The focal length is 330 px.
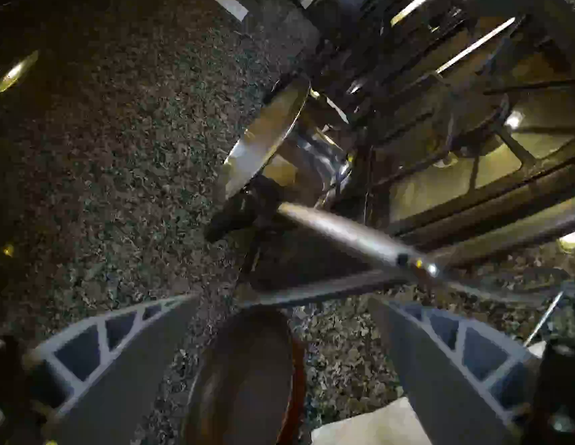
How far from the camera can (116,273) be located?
1.457ft

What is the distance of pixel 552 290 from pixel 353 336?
0.17m

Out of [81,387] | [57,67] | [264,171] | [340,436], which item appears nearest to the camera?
[81,387]

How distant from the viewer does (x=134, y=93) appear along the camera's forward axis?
55.3cm

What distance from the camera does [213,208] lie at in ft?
1.91

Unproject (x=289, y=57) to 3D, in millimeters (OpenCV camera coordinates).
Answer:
(7, -480, 911)

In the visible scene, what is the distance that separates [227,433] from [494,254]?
0.33 metres

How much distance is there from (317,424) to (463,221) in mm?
217

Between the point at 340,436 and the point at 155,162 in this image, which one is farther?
the point at 155,162

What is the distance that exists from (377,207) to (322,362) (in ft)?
0.54

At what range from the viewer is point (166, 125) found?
57.4 centimetres

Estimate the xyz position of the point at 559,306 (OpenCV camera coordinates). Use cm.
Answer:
(17.1, 5.4, 18.4)

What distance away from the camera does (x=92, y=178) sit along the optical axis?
462mm

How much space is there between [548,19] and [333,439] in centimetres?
40.5

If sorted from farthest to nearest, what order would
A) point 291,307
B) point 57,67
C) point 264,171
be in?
point 57,67, point 291,307, point 264,171

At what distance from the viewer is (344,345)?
310 mm

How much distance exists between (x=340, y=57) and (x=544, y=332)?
66.4 cm

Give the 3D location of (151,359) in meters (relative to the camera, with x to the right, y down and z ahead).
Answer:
(-0.040, 0.040, 0.092)

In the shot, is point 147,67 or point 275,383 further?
point 147,67

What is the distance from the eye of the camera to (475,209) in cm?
25.6

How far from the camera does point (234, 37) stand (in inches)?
30.96

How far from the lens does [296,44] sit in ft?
3.17

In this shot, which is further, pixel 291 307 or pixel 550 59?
pixel 291 307
